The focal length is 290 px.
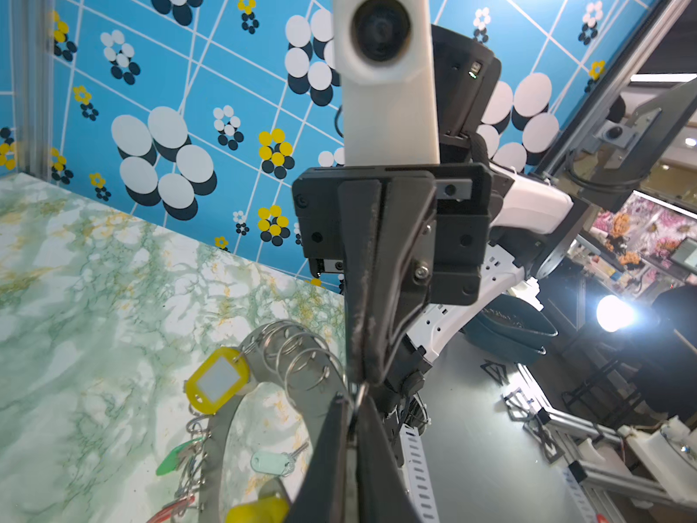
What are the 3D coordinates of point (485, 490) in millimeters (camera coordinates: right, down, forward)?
(227, 354, 506)

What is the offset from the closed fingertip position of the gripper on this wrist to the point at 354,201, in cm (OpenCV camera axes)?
(0.3, -6.9, 2.6)

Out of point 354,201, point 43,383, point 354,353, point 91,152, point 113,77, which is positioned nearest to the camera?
point 354,353

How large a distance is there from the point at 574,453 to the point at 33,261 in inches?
42.95

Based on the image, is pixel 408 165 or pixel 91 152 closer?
pixel 408 165

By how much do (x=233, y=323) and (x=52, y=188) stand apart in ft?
1.467

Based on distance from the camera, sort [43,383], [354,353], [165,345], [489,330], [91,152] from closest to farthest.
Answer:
[354,353], [43,383], [165,345], [91,152], [489,330]

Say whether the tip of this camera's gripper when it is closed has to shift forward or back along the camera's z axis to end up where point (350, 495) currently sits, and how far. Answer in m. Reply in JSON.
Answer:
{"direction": "back", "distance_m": 0.027}

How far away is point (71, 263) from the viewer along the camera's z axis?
1.540 ft

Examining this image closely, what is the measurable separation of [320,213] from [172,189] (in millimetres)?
650

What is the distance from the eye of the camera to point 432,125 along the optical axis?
13.3 cm

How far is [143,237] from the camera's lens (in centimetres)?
58.3

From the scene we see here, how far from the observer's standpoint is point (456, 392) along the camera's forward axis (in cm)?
66.4

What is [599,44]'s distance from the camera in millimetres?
549

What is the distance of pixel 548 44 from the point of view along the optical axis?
545 mm

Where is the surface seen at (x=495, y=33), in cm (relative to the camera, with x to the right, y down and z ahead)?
(27.9, -40.7, 53.2)

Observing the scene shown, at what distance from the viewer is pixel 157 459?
34.2 cm

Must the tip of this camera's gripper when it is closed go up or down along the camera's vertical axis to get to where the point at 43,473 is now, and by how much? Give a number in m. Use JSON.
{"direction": "down", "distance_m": 0.144}

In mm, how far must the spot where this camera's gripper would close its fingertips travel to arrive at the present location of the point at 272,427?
385

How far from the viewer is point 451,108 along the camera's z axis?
186mm

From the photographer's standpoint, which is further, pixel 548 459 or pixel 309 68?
pixel 548 459

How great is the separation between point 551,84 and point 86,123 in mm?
957

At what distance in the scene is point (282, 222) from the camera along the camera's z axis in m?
0.710

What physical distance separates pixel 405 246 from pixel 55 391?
0.451 m

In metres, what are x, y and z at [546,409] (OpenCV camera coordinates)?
(0.473, 0.329, 0.720)

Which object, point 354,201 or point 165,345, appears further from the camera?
point 165,345

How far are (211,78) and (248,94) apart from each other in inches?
2.90
